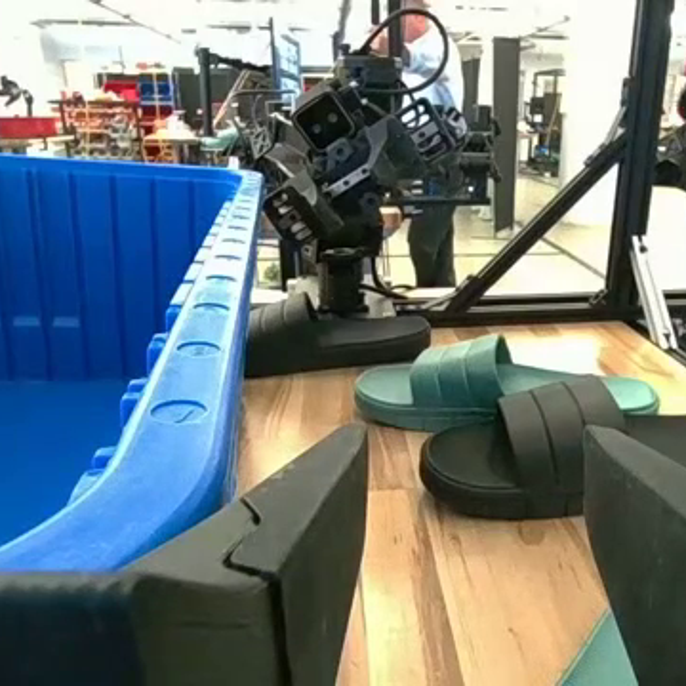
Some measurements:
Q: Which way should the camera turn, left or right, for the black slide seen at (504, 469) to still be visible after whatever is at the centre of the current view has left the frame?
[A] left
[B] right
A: B
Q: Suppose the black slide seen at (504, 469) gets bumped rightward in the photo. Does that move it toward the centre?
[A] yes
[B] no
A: B
